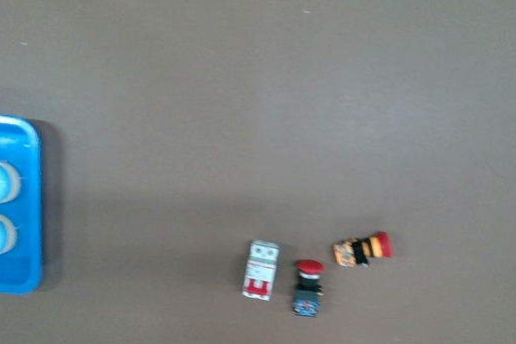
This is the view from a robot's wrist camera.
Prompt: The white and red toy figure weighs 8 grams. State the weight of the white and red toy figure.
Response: 8 grams

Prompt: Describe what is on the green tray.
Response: The tray is blue, not green, and it holds round white-rimmed objects with blue centers.

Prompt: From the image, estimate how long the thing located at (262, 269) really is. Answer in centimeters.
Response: Approximately 7.8 cm.

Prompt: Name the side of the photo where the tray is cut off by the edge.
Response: The left side

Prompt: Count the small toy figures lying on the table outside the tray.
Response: Three toy figures

